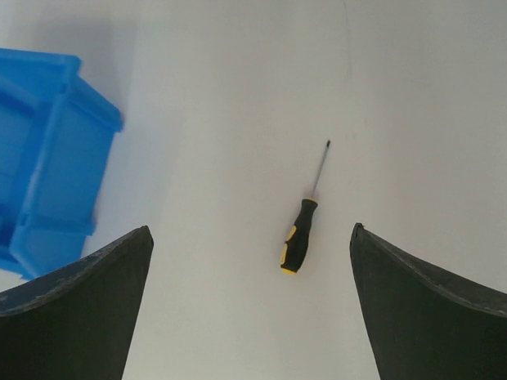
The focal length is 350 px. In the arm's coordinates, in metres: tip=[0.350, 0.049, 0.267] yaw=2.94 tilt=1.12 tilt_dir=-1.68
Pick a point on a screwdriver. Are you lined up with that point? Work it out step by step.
Screwdriver: at (304, 229)
Going straight down, the gripper lands at: (290, 257)
Gap right in the image ≈ 0.015 m
Gap up in the image ≈ 0.030 m
Image right, in the arm's axes = (cos(yaw), sin(yaw)) = (cos(2.94), sin(2.94)) = (-0.980, 0.200)
Image up, in the arm's axes = (-sin(yaw), cos(yaw)) = (-0.200, -0.980)
Move = gap right × image right + gap up × image up = 0.015 × (-0.980, 0.200) + 0.030 × (-0.200, -0.980) = (-0.021, -0.026) m
New position = tip + move = (0.350, 0.049) + (-0.021, -0.026) = (0.329, 0.023) m
Distance to move = √((-0.021)² + (-0.026)²) = 0.033 m
Lined up (within 0.02 m)? 0.033 ≥ 0.02, so no
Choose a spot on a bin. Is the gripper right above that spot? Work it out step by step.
Bin: at (59, 163)
Going straight down, the gripper lands at: (290, 257)
Gap right in the image ≈ -0.234 m
Gap up in the image ≈ 0.096 m
Image right, in the arm's axes = (cos(yaw), sin(yaw)) = (cos(2.94), sin(2.94)) = (-0.980, 0.200)
Image up, in the arm's axes = (-sin(yaw), cos(yaw)) = (-0.200, -0.980)
Move = gap right × image right + gap up × image up = -0.234 × (-0.980, 0.200) + 0.096 × (-0.200, -0.980) = (0.210, -0.141) m
New position = tip + move = (0.350, 0.049) + (0.210, -0.141) = (0.560, -0.092) m
Distance to move = √(0.210² + (-0.141)²) = 0.253 m
Lined up (within 0.02 m)? 0.253 ≥ 0.02, so no
